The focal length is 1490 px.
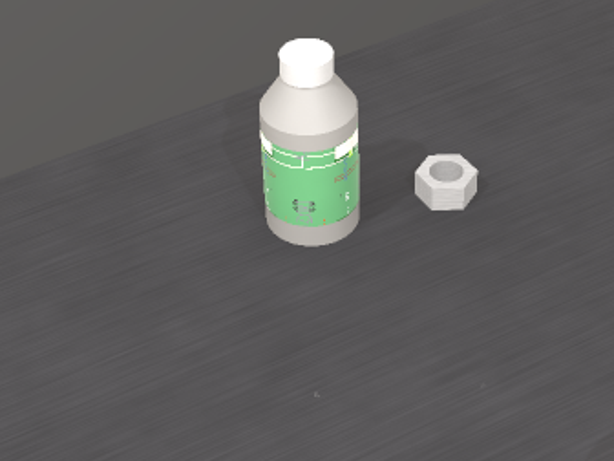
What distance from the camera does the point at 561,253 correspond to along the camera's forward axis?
864mm

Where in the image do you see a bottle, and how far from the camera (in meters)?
(309,147), 0.828 meters

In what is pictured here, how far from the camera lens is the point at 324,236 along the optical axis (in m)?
0.872

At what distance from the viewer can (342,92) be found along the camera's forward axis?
83.1cm

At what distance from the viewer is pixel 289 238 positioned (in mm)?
876

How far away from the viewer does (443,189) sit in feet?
2.905

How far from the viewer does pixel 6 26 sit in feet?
3.742

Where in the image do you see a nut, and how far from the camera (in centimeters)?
(446, 182), 91.5 centimeters

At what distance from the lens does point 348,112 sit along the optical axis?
83.1 cm
